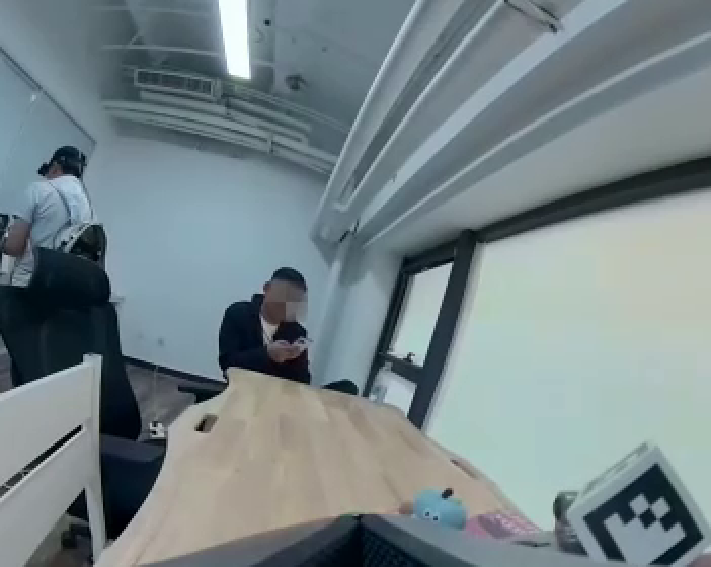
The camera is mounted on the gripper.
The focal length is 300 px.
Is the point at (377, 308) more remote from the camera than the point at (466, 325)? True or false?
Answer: true
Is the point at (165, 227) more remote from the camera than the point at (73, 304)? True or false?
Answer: true
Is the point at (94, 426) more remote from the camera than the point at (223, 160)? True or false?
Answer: false
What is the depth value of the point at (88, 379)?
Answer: 0.40 meters
